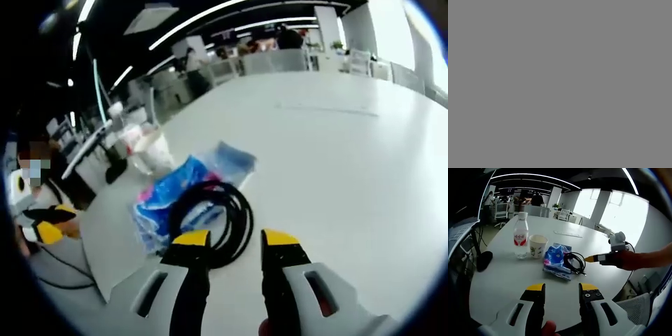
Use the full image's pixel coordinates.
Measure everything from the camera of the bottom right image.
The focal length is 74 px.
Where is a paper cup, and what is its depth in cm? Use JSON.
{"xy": [538, 246], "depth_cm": 25.0}
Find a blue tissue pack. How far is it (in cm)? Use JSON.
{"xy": [556, 259], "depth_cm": 29.7}
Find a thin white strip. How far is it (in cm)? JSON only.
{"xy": [568, 234], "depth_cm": 64.5}
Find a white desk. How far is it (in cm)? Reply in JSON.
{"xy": [500, 273], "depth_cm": 17.4}
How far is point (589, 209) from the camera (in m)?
3.139
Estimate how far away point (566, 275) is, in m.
0.252
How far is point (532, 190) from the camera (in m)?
2.254
